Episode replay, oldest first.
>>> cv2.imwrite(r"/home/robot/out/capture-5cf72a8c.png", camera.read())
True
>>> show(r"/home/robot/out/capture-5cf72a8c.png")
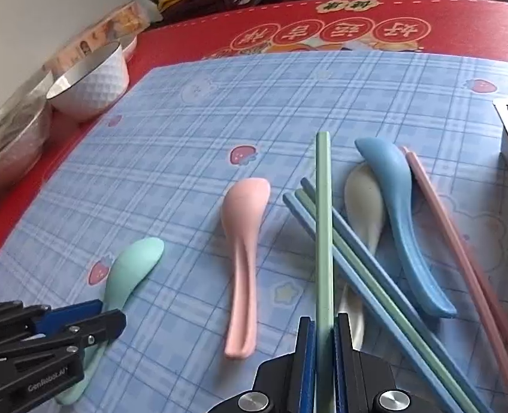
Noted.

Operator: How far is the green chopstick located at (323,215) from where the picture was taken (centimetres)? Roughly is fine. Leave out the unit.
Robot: 14
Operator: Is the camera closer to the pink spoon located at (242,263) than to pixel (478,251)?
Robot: Nope.
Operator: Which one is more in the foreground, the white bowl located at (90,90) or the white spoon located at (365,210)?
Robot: white spoon
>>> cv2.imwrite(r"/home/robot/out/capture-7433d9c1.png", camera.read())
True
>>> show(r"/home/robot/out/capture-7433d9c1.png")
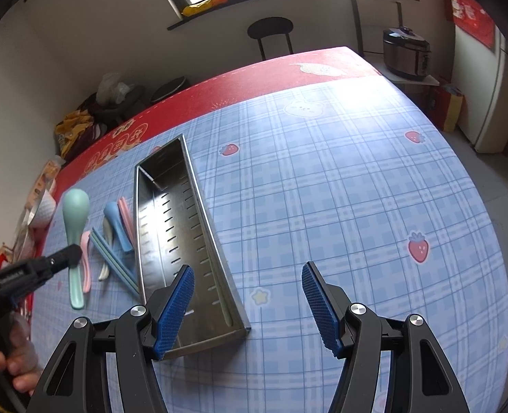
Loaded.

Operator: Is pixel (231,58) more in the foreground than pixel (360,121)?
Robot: Nope.
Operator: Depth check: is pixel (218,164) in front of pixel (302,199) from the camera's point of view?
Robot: Nope.
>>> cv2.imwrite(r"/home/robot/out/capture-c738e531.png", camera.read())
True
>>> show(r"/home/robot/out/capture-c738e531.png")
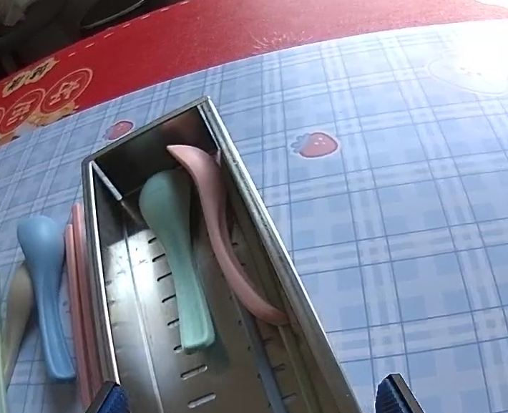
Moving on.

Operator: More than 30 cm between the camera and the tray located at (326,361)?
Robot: Nope.
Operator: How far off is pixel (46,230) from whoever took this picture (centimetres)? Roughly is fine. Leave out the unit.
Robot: 29
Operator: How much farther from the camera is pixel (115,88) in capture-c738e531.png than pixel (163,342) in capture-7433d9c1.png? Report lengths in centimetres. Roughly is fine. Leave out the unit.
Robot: 37
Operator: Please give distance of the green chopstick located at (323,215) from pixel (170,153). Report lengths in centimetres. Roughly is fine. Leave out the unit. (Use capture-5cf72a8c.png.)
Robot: 26
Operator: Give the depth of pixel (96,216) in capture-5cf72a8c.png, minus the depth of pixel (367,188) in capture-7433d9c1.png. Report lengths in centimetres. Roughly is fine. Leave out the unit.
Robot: 15
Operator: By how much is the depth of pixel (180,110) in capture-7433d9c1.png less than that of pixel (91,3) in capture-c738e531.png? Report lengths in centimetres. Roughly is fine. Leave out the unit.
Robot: 74
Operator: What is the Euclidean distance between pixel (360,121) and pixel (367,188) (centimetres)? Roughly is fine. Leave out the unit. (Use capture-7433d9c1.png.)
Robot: 12
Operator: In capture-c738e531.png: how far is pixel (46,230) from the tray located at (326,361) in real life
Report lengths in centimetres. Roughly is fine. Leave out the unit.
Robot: 22
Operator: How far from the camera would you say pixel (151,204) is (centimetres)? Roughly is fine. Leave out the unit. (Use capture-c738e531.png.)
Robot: 27
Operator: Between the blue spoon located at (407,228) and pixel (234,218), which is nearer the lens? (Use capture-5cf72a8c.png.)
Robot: blue spoon located at (407,228)
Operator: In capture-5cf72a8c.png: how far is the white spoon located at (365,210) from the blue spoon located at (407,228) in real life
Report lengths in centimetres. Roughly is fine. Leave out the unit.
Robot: 3
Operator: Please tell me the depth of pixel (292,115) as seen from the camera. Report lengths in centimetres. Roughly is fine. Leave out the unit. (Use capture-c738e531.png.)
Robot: 31
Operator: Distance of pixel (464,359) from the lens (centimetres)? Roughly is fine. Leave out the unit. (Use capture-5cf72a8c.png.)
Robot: 15
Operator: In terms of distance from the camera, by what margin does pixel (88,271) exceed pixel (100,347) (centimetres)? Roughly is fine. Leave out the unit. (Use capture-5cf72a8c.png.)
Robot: 7
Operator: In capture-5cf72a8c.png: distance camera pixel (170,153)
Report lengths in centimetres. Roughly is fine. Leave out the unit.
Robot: 37
